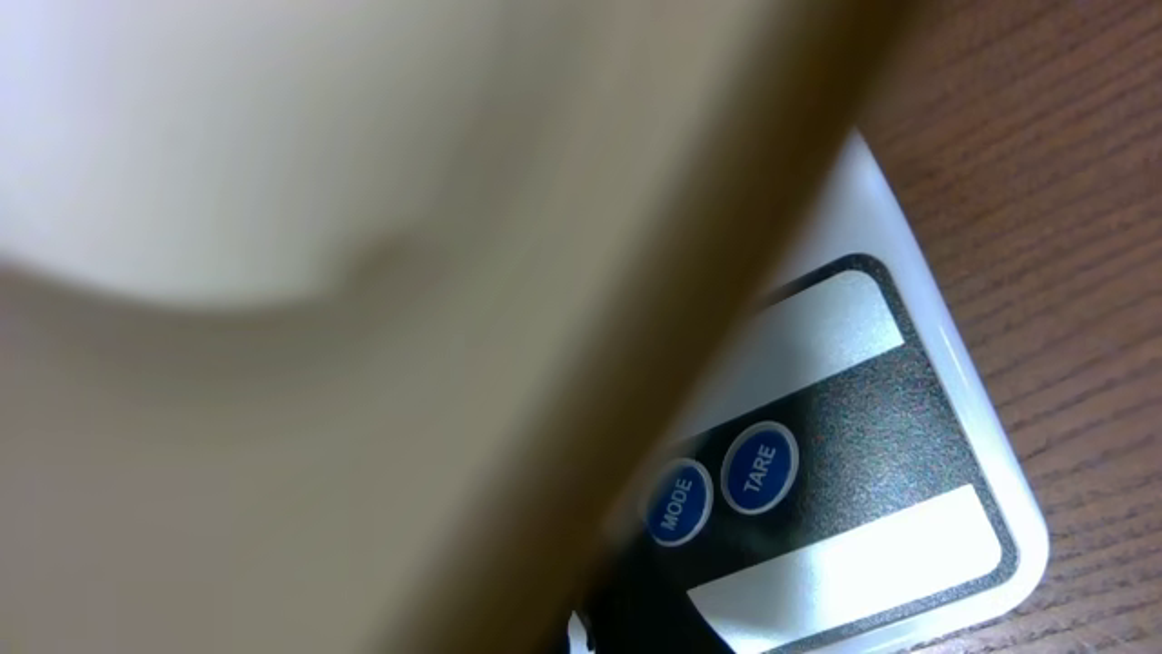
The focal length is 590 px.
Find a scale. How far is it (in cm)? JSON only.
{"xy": [845, 536], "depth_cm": 9.0}
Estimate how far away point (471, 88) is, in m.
0.11
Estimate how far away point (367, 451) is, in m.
0.11
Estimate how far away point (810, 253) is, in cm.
8.5
